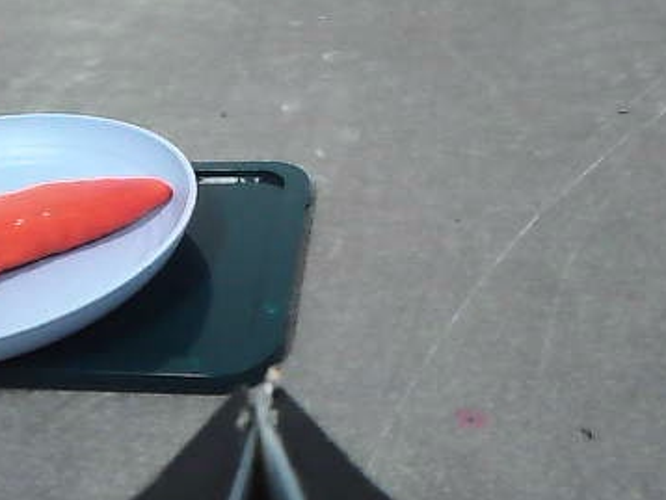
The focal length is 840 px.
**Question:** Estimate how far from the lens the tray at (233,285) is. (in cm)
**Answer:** Around 34.6 centimetres.

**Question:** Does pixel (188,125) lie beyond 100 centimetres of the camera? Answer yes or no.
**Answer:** no

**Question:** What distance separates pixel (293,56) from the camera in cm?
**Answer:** Somewhere near 56.5 centimetres.

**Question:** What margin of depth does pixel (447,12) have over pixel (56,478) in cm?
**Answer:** 35.8 centimetres behind.

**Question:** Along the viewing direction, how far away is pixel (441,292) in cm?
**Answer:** Close to 34.5 centimetres.

